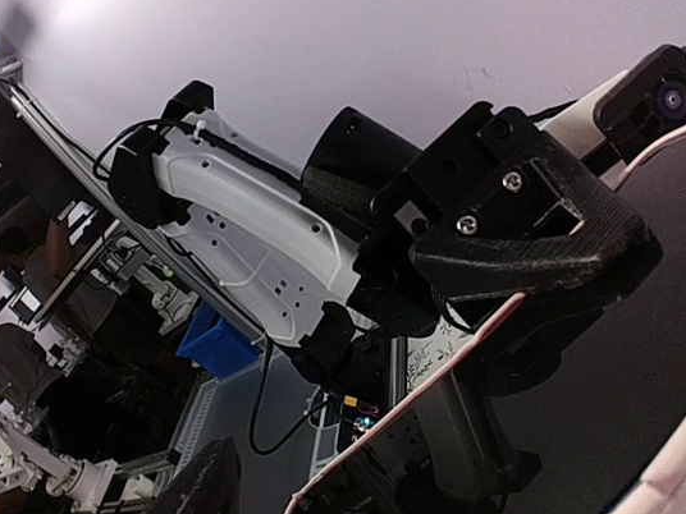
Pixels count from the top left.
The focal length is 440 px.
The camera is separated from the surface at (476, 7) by 476 mm.
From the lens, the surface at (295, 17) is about 509 mm away.
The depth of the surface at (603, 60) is 487 mm.
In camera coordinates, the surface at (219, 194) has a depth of 303 mm.
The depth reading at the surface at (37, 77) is 577 mm.
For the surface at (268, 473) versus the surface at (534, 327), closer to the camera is the surface at (534, 327).
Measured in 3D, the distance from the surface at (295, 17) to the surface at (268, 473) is 629 mm.
